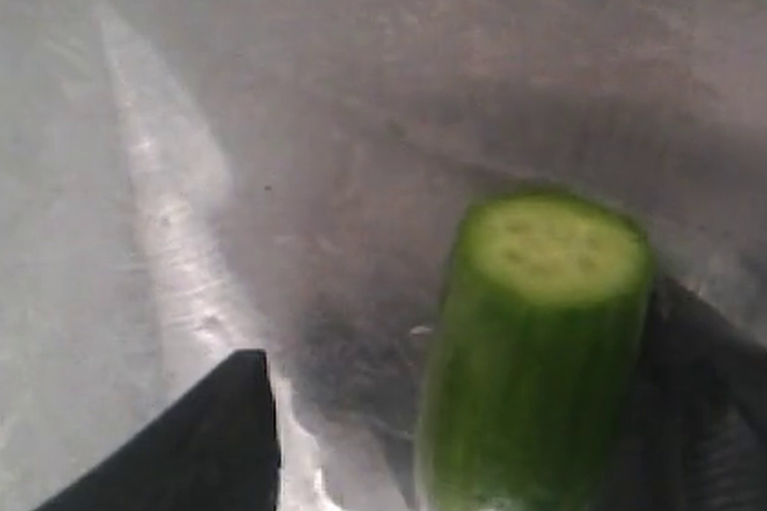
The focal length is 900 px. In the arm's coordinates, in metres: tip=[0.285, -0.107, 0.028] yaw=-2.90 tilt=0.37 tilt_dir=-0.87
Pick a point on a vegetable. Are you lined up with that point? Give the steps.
Vegetable: pixel (534, 362)
Going straight down, the gripper lands at: (485, 415)
Offset right in the picture ≈ 0.008 m
Offset up in the picture ≈ 0.012 m
Picture right, in the arm's axes = (cos(yaw), sin(yaw)) = (cos(-2.90), sin(-2.90)) = (-0.971, -0.239)
Picture up, in the arm's axes = (-sin(yaw), cos(yaw)) = (0.239, -0.971)
Move = offset right * picture right + offset up * picture up = 0.008 * (-0.971, -0.239) + 0.012 * (0.239, -0.971) = (-0.005, -0.014) m
Target = tip + move = (0.285, -0.107) + (-0.005, -0.014) = (0.280, -0.121) m
Length of the move = sqrt((-0.005)^2 + (-0.014)^2) = 0.015 m
Lined up (within 0.02 m)? 0.015 < 0.02, so yes
